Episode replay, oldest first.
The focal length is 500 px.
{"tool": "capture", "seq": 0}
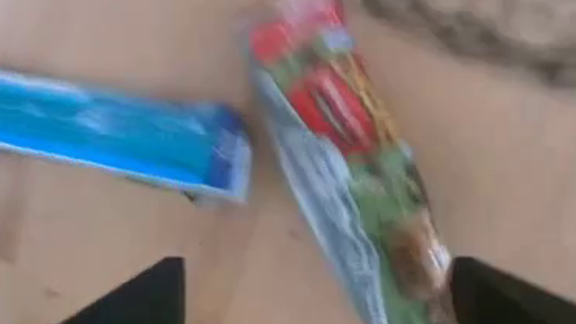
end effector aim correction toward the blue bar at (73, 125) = 3.0 inches to the left; 0.8 inches up
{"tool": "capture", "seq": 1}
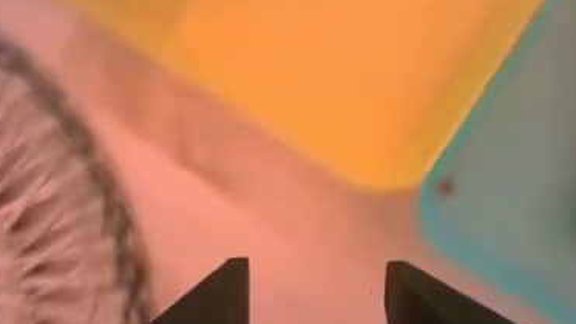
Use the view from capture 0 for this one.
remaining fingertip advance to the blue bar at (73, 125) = 2.6 inches
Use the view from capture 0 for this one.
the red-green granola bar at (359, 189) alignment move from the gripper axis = 0.6 inches to the right; 0.2 inches up
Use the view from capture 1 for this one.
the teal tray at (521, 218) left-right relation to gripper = Right
